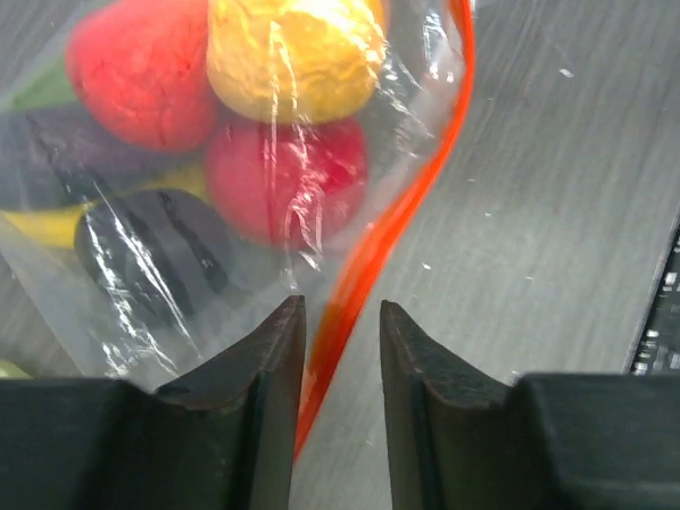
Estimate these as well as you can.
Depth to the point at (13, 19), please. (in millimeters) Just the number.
292
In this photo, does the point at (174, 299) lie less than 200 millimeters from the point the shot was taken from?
no
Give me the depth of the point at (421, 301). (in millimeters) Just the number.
257
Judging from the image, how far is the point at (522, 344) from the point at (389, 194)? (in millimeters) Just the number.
116
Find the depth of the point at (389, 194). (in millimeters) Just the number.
269
